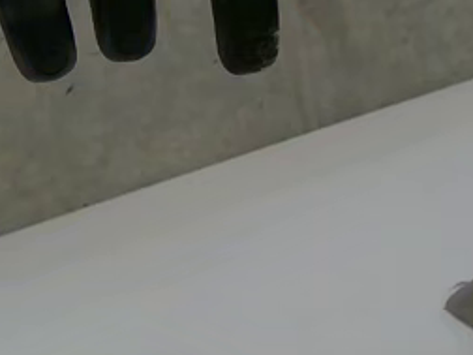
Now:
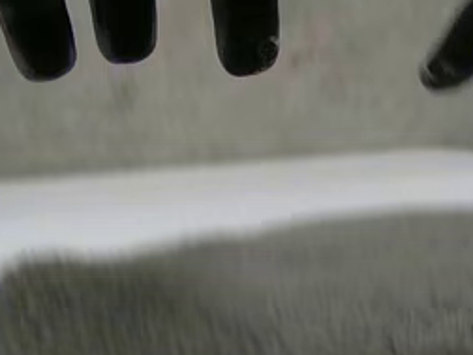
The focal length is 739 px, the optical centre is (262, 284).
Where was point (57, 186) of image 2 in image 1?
[456, 95]
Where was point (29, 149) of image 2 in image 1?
[418, 67]
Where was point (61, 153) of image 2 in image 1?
[445, 64]
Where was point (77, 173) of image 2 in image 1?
[460, 80]
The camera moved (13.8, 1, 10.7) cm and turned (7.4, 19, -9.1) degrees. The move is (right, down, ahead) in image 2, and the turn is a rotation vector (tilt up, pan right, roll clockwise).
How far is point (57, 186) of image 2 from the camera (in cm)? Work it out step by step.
In image 1: (456, 95)
Lens distortion: small
With the camera's turn undone = (456, 95) rotated by (-7.4, -19, 9.1) degrees = (224, 211)
Parallax in x = 224 - 57 = 167 px
Pixels from centre = 224 - 262 = -38 px
Depth = (focal length × move right - pixels from centre × move ahead) / parallax = (739 × 13.8 - (-38) × 10.7) / 167 = (10198.2 - (-406.6)) / 167 = 10604.8 / 167 = 63.5 cm
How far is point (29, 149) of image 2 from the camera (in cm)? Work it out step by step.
In image 1: (418, 67)
Lens distortion: small
With the camera's turn undone = (418, 67) rotated by (-7.4, -19, 9.1) degrees = (194, 178)
Parallax in x = 194 - 29 = 165 px
Pixels from centre = 194 - 262 = -68 px
Depth = (focal length × move right - pixels from centre × move ahead) / parallax = (739 × 13.8 - (-68) × 10.7) / 165 = (10198.2 - (-727.6)) / 165 = 10925.8 / 165 = 66.2 cm
